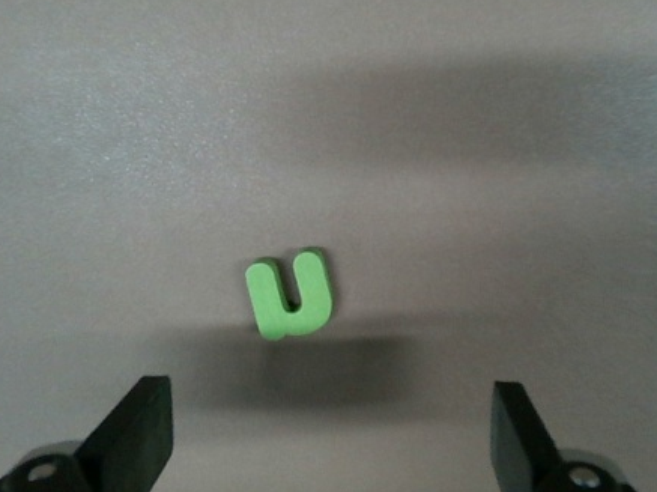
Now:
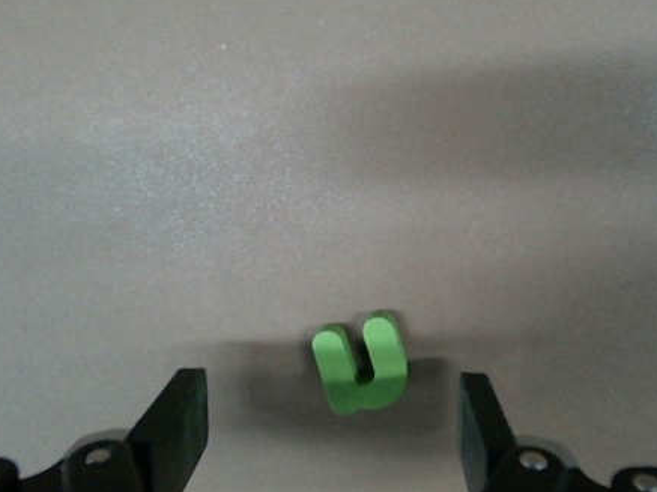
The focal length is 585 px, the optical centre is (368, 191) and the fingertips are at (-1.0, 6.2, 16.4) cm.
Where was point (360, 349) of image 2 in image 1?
[289, 280]
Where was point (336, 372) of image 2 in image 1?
[265, 299]
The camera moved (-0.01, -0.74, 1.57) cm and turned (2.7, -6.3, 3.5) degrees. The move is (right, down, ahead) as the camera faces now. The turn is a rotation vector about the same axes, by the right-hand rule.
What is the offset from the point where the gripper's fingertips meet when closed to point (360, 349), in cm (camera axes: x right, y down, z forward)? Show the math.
Match in image 1: (289, 280)
Lens distortion: small
Corrected for the turn = (289, 280) rotated by (-2.7, 6.3, -3.5) degrees = (360, 310)
Parallax in y = 310 − 349 = -39 px
Pixels from centre = 310 − 191 = 119 px
Depth = (focal length × move down − pixels from centre × move ahead) ÷ parallax = (585 × (-0.74) − 119 × 1.57) ÷ (-39) = (-432.9 − 186.83) ÷ (-39) = -619.73 ÷ (-39) = 15.9 cm
Right of the camera = (x − centre x) × depth ÷ focal length = (360 − 368) × 15.9 ÷ 585 = -0.2 cm
Down from the camera = (y − centre y) × depth ÷ focal length = (349 − 191) × 15.9 ÷ 585 = 4.3 cm
Offset = (right, down, depth) − fingertips = (-0.2, 4.3, 15.9) − (-1.0, 6.2, 16.4) = (0.8, -1.9, -0.5) cm
Between the fingers? no
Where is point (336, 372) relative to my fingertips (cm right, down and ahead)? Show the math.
Match in image 1: (265, 299)
Lens distortion: small
Corrected for the turn = (265, 299) rotated by (-2.7, 6.3, -3.5) degrees = (337, 330)
Parallax in y = 330 − 372 = -42 px
Pixels from centre = 330 − 191 = 139 px
Depth = (focal length × move down − pixels from centre × move ahead) ÷ parallax = (585 × (-0.74) − 139 × 1.57) ÷ (-42) = (-432.9 − 218.23) ÷ (-42) = -651.13 ÷ (-42) = 15.5 cm
Right of the camera = (x − centre x) × depth ÷ focal length = (336 − 368) × 15.5 ÷ 585 = -0.8 cm
Down from the camera = (y − centre y) × depth ÷ focal length = (372 − 191) × 15.5 ÷ 585 = 4.8 cm
Offset = (right, down, depth) − fingertips = (-0.8, 4.8, 15.5) − (-1.0, 6.2, 16.4) = (0.2, -1.4, -0.9) cm
Between the fingers? maybe
